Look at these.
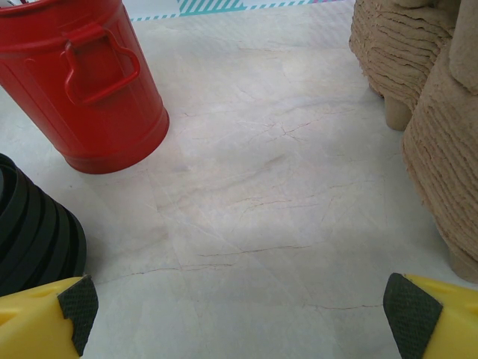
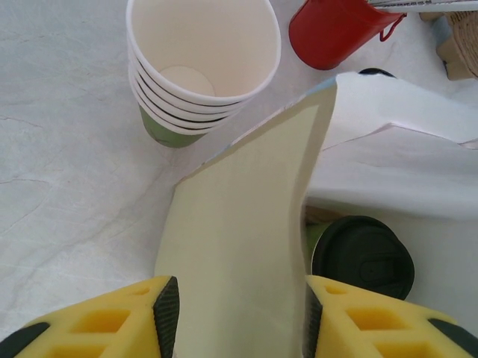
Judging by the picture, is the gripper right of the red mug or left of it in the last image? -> left
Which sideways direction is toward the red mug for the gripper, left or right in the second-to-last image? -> left
